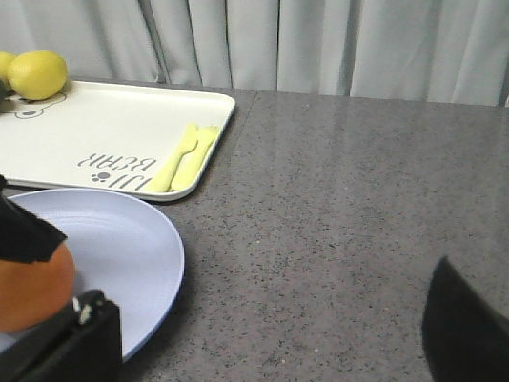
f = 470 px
### Ignoring the half of the frame that the part of the plate @ column 125, row 245 is missing from, which half remains to look at, left or right?
Left.

### Suppose another picture is butted against this photo's right edge. Is the orange @ column 9, row 296 nearer that shared border than the opposite edge?
No.

